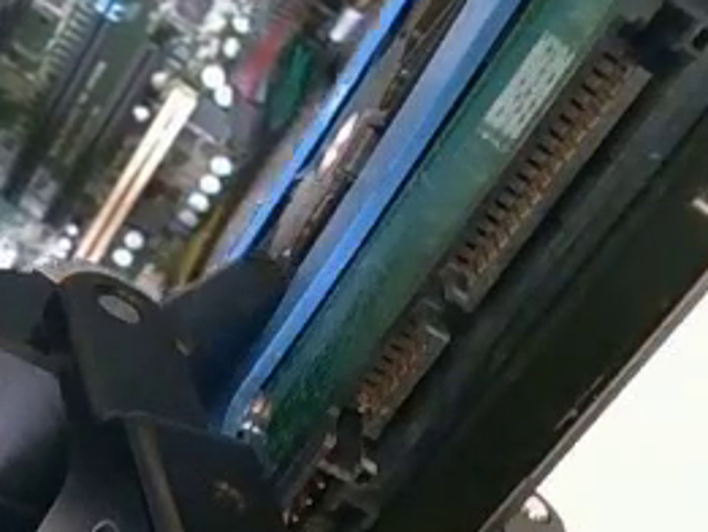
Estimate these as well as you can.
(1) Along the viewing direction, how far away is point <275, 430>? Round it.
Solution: 12 centimetres.
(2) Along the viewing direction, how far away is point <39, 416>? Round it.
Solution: 10 centimetres.
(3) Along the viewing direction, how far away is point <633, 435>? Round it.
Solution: 53 centimetres.
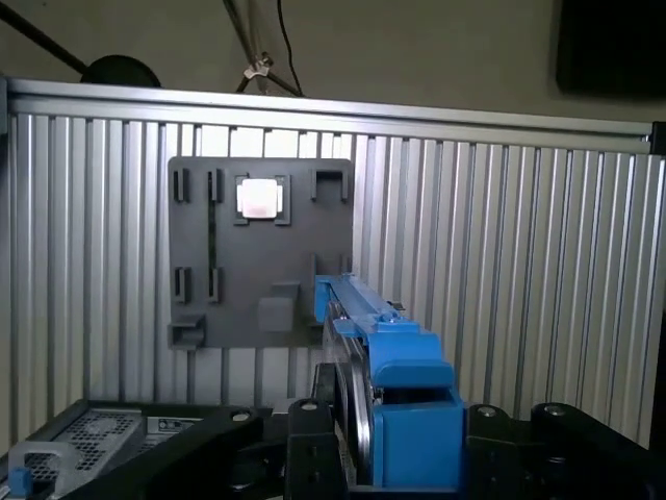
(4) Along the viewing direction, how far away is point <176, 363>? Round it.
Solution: 48 centimetres.
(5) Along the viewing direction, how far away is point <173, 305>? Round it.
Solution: 46 centimetres.
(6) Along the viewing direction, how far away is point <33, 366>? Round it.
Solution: 47 centimetres.
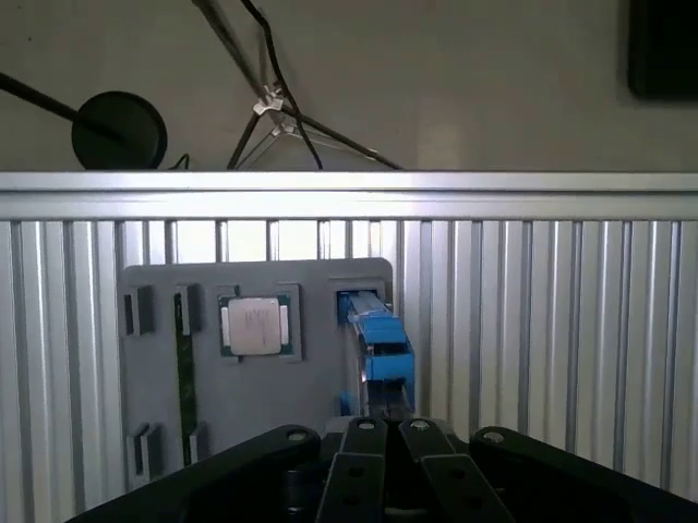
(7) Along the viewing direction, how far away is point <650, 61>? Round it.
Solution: 112 centimetres.
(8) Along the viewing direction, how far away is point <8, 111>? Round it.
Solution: 116 centimetres.
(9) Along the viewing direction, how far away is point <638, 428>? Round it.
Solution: 35 centimetres.
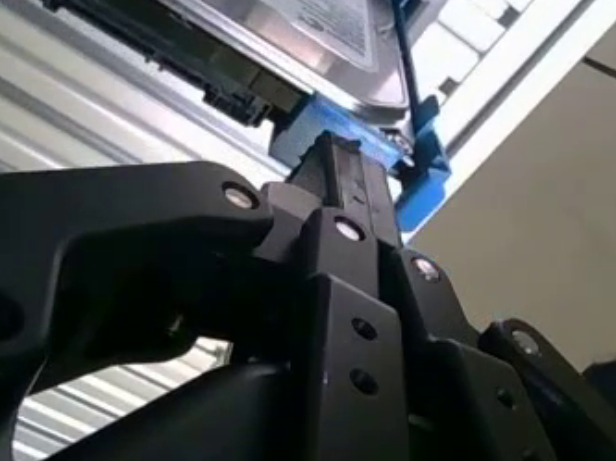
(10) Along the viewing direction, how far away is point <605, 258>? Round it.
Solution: 139 centimetres.
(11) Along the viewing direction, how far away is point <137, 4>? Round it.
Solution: 16 centimetres.
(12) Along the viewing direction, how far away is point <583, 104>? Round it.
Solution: 122 centimetres.
